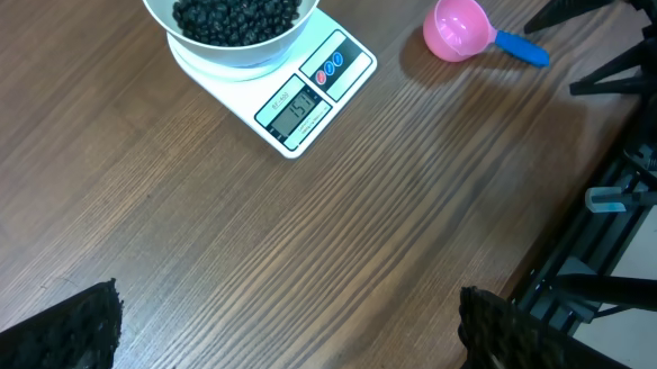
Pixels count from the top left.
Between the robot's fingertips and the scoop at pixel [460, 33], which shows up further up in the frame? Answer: the scoop at pixel [460, 33]
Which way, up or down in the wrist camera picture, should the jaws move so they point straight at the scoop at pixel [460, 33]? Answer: up
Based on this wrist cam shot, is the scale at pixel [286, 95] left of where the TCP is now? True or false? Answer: true
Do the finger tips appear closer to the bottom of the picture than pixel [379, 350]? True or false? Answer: false
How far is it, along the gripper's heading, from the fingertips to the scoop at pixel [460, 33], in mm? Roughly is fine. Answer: 375
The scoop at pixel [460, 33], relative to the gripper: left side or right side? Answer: right
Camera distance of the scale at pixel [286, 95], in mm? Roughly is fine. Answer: 384
